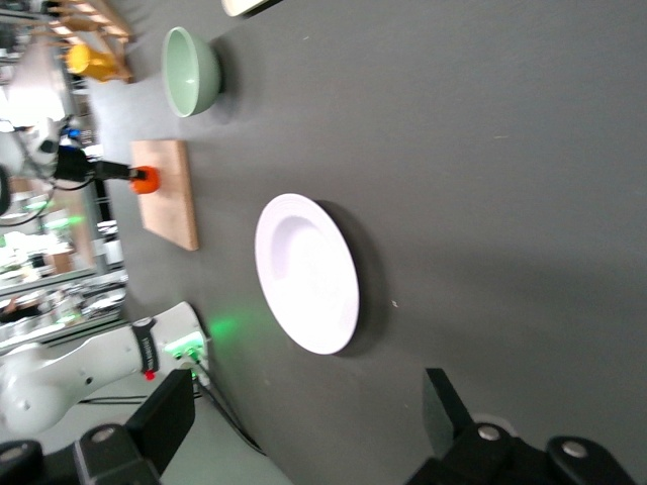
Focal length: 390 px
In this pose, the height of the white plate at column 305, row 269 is 3.3cm.
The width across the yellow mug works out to 5.9cm.
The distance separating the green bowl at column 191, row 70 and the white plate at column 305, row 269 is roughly 41.1cm.
